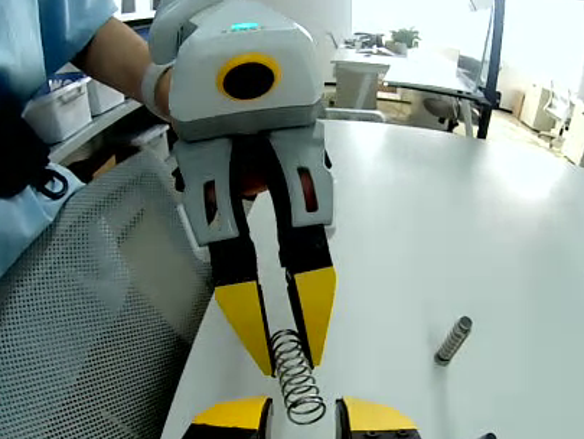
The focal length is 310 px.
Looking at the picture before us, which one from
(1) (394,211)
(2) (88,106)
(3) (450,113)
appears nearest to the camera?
(1) (394,211)

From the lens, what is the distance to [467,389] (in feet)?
0.658

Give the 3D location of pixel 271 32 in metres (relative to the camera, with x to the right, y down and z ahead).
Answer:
(-0.009, -0.081, 0.114)

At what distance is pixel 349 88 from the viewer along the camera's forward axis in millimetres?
2329

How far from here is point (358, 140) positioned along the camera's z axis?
61.4cm

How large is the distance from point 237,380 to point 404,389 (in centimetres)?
14.0

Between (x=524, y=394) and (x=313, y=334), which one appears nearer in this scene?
(x=313, y=334)

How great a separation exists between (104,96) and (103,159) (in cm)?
37.0

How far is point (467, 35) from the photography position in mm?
780

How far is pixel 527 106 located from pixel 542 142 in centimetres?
75.7

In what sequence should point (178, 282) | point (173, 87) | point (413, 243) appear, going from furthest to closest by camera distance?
point (413, 243) → point (178, 282) → point (173, 87)

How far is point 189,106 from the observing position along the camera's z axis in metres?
0.136

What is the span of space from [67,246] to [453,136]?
777mm

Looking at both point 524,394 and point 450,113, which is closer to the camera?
point 524,394

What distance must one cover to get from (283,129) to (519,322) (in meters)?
0.302

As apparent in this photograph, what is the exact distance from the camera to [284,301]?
294 millimetres

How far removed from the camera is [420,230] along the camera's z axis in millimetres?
374

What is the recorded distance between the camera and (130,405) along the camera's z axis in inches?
8.47

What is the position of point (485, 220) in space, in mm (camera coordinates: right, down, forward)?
(285, -6, 390)

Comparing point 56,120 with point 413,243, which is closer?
point 413,243

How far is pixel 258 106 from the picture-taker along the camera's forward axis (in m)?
0.144

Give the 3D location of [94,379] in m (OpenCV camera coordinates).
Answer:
(-0.174, 0.132, 0.198)

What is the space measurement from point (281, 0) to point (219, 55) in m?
4.539
